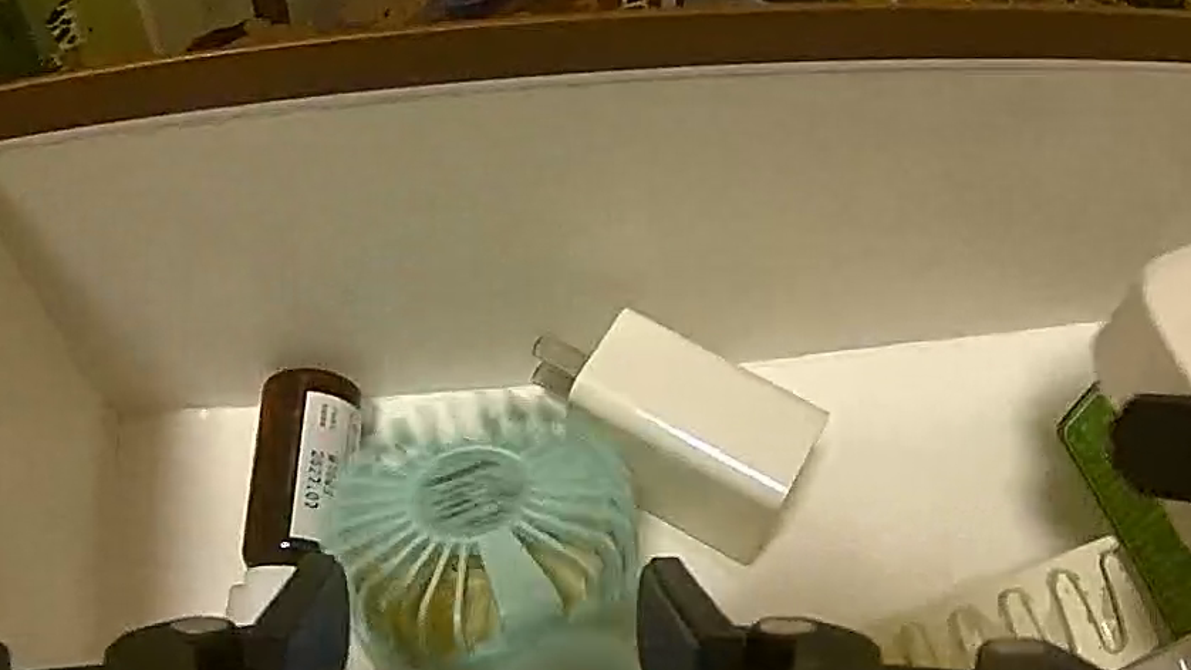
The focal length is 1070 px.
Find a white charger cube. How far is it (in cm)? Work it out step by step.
Location: (692, 435)
Endpoints: (571, 377), (792, 492)
Size in the image = √((792 − 571)² + (492 − 377)²) = 249 px
Actual size ≈ 5.1 cm
Distance = focal length × actual size / size in the image = 1070 × 5.1 / 249 = 21.9 cm
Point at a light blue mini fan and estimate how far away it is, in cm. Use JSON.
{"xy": [478, 539], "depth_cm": 20.8}
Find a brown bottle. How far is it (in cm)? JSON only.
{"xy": [300, 470], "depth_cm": 22.8}
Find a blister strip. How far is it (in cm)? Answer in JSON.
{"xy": [1016, 612], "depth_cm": 18.5}
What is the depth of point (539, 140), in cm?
19.1
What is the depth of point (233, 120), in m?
0.179
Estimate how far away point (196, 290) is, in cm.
22.0
